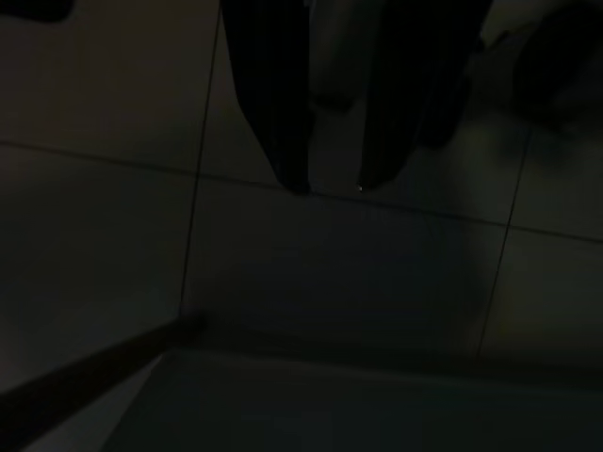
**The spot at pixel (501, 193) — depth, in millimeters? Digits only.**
680

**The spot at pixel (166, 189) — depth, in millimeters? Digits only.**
632

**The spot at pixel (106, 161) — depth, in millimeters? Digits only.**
620

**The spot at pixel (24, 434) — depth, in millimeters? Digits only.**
279

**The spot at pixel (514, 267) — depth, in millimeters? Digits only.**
705

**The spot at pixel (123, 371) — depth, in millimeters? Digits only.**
413

